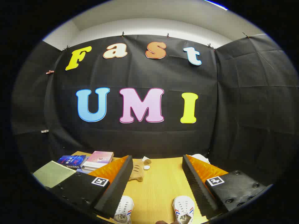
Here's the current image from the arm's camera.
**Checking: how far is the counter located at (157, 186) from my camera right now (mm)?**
approx. 393 mm

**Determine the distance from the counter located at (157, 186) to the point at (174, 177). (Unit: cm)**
approx. 13.6 cm

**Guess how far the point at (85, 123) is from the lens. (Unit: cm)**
approx. 78.4 cm

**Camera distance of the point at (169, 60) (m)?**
approx. 0.823 m

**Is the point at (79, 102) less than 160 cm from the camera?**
yes

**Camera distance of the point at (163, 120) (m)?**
approx. 0.827 m

